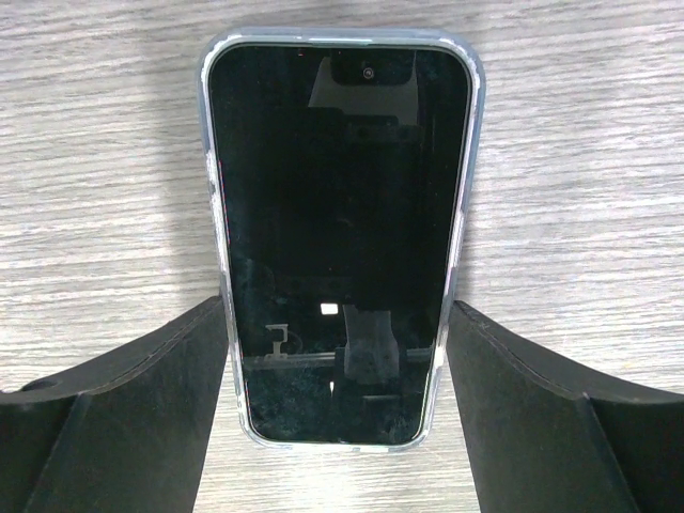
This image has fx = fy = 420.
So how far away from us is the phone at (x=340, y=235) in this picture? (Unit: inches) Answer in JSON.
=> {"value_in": 5.2}
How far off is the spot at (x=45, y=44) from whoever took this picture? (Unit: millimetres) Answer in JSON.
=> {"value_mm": 114}
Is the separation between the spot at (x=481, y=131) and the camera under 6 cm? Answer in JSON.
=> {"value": false}
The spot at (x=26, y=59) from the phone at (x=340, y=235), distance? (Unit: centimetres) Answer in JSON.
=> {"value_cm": 10.2}
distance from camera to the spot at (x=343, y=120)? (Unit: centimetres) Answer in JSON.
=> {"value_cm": 11.7}
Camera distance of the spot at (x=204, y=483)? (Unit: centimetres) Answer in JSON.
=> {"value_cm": 19.6}
